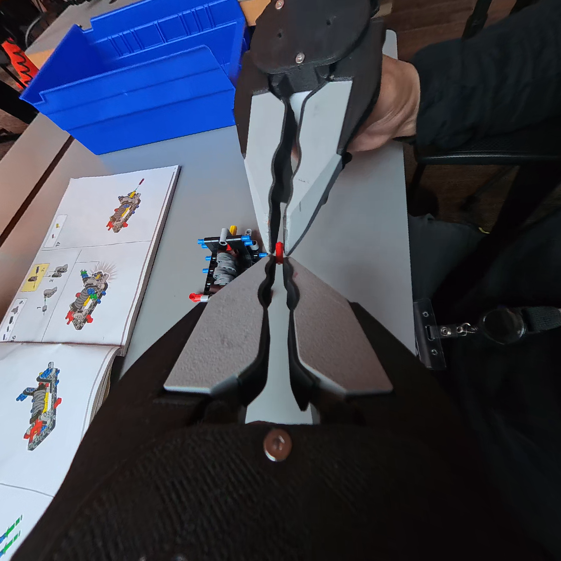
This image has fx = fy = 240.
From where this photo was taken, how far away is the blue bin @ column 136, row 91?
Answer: 12.4 in.
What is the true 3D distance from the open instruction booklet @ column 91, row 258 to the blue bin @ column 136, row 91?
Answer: 9.1 in.
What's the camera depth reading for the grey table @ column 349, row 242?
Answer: 9.7 in.
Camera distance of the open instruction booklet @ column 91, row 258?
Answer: 12.2 in.
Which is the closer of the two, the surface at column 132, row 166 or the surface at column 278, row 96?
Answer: The surface at column 278, row 96.
